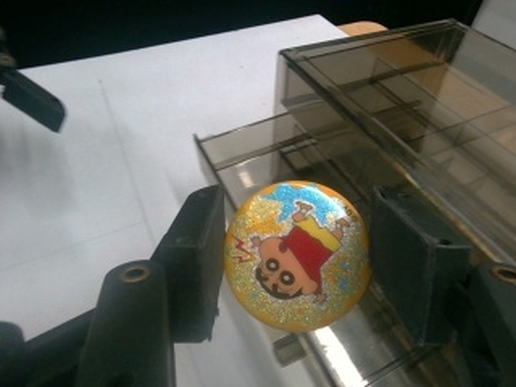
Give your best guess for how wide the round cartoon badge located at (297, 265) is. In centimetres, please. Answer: 3.5 centimeters
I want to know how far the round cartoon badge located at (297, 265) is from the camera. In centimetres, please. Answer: 8.4 centimeters
